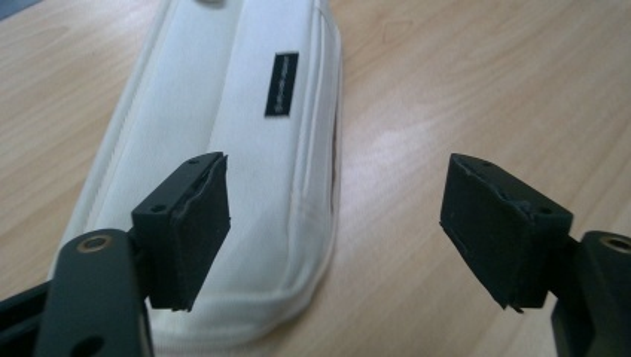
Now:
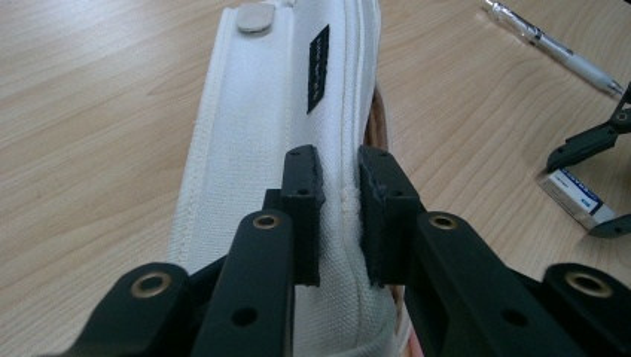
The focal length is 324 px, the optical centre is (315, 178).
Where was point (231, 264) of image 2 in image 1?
on the gripper
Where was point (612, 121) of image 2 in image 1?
moved
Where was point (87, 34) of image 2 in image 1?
[169, 80]
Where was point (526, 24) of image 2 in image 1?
out of view
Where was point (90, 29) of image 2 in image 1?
[171, 72]
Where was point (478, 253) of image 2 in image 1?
on the gripper
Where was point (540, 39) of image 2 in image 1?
out of view
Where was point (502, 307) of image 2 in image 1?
on the gripper
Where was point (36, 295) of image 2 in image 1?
out of view
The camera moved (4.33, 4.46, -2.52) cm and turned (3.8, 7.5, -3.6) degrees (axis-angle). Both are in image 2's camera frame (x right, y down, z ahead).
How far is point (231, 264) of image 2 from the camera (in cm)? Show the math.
Match in image 1: it moves with the camera, so can't triangulate
Estimated depth: about 6.3 cm
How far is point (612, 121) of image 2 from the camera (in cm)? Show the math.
Match in image 1: it moved, so can't triangulate
Estimated depth: about 20.2 cm
